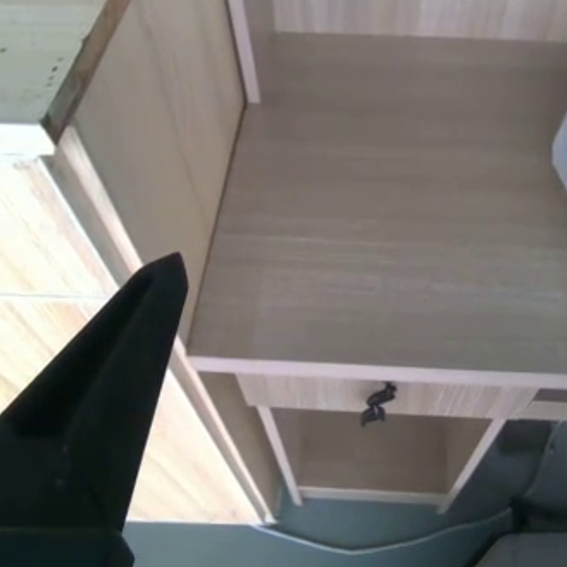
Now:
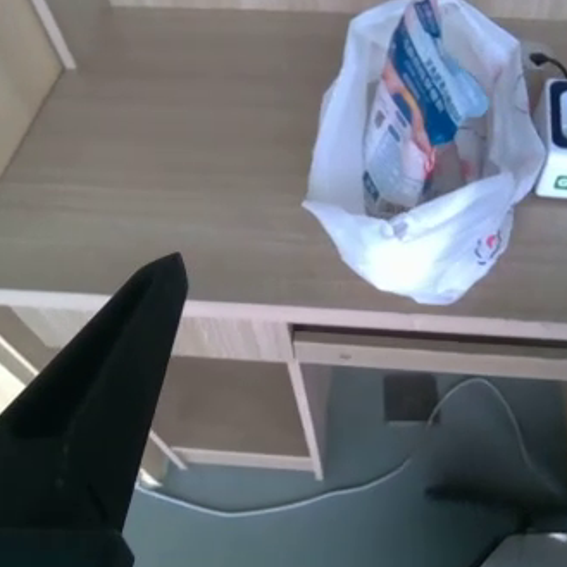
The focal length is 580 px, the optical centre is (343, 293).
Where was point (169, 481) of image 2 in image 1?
[285, 518]
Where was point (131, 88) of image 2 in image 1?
[325, 125]
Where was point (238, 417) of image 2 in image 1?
[361, 452]
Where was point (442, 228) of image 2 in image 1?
out of view
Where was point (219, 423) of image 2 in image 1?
[342, 458]
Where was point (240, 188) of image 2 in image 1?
[477, 240]
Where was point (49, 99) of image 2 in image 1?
[239, 137]
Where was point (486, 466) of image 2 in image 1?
out of view
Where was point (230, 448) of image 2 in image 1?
[356, 486]
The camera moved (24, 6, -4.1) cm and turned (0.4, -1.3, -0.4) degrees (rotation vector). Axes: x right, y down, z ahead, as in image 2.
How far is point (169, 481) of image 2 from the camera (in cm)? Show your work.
In image 1: (285, 518)
Lens distortion: small
Without the rotation = (285, 518) rotated by (-0.4, 1.3, 0.4) degrees = (297, 522)
Shift in x = 297 − 169 = 128 px
Pixels from centre = 297 − 343 = -46 px
Depth = (focal length × move right − pixels from centre × move ahead) / shift = (580 × 24 − (-46) × (-4.1)) / 128 = (13920 − 188.6) / 128 = 13731.4 / 128 = 107.3 cm
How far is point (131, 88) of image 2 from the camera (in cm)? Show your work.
In image 1: (325, 125)
Lens distortion: small
Without the rotation = (325, 125) rotated by (-0.4, 1.3, 0.4) degrees = (339, 129)
Shift in x = 339 − 131 = 208 px
Pixels from centre = 339 − 343 = -4 px
Depth = (focal length × move right − pixels from centre × move ahead) / shift = (580 × 24 − (-4) × (-4.1)) / 208 = (13920 − 16.4) / 208 = 13903.6 / 208 = 66.8 cm
